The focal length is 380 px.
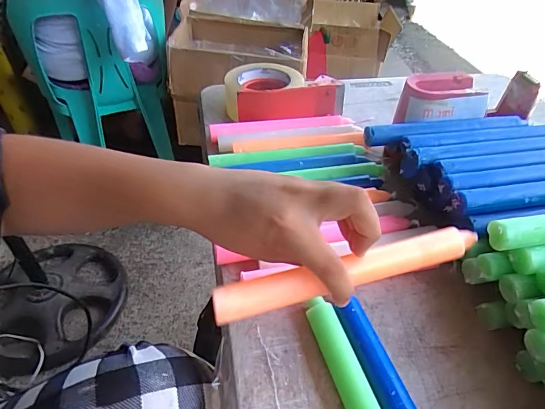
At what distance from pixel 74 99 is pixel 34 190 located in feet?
3.154

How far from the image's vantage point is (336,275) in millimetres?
242

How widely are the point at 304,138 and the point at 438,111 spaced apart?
0.543 feet

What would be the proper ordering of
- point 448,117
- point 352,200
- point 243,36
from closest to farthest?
1. point 352,200
2. point 448,117
3. point 243,36

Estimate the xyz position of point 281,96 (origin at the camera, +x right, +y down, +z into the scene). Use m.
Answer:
(0.012, -0.148, 0.525)

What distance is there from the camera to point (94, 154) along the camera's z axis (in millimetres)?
318

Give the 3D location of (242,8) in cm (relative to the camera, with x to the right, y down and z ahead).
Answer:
(-10.2, -68.2, 134.5)

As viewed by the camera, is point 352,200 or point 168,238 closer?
point 352,200

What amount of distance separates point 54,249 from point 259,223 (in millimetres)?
1235

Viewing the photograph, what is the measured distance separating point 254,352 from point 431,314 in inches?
6.35

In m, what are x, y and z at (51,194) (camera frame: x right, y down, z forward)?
(-0.179, -0.008, 0.320)

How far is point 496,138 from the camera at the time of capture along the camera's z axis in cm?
41.8

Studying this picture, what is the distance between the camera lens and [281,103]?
53.9 cm

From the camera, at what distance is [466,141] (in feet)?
1.348

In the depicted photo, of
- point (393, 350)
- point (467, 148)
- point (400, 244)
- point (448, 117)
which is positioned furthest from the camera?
point (448, 117)

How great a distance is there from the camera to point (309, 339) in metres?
0.318

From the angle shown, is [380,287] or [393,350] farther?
[380,287]

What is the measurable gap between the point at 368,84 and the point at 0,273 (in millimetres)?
1182

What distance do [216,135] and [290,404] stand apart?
13.30 inches

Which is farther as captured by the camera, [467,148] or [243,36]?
[243,36]

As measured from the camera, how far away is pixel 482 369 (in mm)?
304

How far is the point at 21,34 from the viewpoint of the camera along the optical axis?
0.989 metres

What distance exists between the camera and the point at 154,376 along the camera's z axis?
29.9cm
